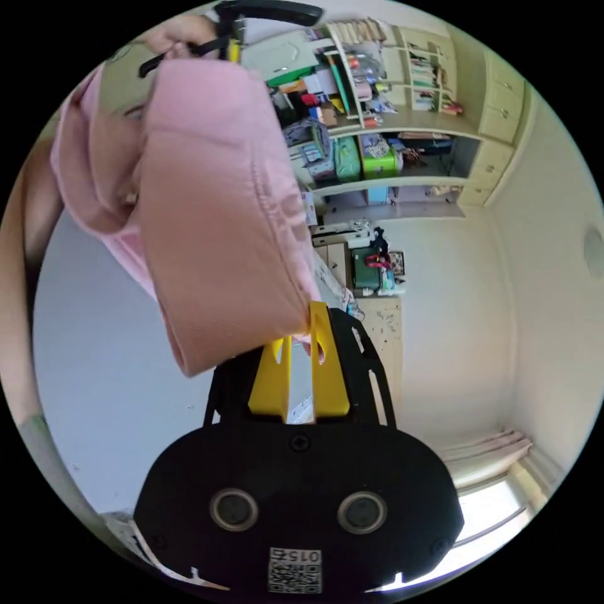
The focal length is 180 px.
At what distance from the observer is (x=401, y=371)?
235.4cm

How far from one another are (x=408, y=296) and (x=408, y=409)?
175.1 centimetres

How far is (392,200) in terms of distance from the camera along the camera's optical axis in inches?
102.29

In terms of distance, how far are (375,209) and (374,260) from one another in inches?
45.21

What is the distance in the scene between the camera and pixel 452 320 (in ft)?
7.084

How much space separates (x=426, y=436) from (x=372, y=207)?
397.5 cm

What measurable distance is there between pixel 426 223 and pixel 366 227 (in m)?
1.272

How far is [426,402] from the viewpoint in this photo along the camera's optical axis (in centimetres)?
217.1

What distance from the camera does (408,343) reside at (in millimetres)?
2369

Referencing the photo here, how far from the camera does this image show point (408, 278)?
8.004 feet

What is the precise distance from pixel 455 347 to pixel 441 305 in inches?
26.99

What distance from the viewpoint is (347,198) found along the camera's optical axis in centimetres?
271.9

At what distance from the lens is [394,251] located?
8.283 ft

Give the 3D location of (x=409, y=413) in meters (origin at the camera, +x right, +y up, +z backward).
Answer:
(1.625, -1.654, -2.233)

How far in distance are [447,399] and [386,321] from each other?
1.676 m

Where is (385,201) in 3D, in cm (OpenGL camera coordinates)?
(138.2, 182.0, -258.1)

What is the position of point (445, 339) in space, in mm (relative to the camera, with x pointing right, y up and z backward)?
(2097, -474, -2180)

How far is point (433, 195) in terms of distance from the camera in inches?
89.49
